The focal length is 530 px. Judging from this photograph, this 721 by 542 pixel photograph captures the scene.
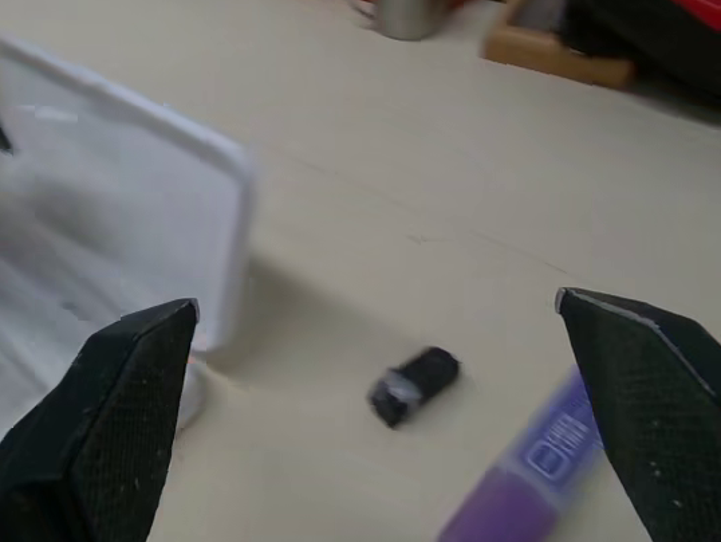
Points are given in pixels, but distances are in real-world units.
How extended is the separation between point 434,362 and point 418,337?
0.84 inches

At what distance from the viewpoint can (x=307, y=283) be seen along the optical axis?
0.268 meters

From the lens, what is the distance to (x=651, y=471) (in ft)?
0.251

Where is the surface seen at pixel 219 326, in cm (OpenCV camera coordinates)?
(-5.8, 2.3, 21.5)

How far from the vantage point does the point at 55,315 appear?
0.788 ft

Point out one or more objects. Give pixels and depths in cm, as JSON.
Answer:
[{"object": "small dark block", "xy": [414, 387], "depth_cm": 22.1}, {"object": "purple marker", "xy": [526, 484], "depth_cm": 19.4}]

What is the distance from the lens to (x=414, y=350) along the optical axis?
0.245 metres

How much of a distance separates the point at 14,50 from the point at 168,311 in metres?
0.230

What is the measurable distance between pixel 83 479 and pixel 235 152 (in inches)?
5.50

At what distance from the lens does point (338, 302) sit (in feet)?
0.855

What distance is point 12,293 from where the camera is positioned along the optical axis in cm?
24.8

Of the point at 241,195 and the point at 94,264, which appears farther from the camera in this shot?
the point at 94,264

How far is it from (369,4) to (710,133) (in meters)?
0.339

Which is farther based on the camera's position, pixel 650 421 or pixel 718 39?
pixel 718 39

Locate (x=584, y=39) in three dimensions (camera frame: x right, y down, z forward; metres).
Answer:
(0.182, -0.188, 0.431)

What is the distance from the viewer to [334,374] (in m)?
0.233

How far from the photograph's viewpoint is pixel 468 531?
184 millimetres
